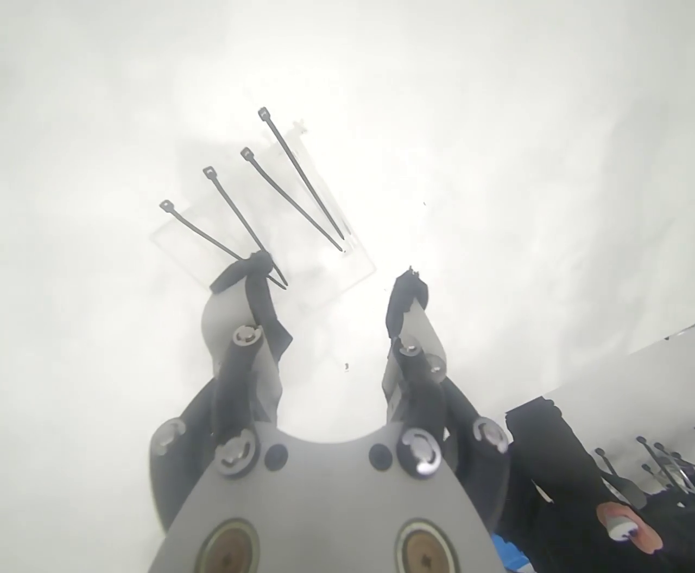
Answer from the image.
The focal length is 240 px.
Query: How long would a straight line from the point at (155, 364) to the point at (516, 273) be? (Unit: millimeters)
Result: Somewhere around 354 millimeters.
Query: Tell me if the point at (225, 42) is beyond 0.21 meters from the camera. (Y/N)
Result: N.
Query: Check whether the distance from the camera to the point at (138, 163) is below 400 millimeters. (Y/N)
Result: Y.
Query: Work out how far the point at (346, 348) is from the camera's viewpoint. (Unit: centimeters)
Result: 24.4 centimeters.
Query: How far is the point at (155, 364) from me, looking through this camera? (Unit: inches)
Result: It's 8.4 inches away.
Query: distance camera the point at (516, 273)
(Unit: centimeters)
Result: 24.6 centimeters or so.
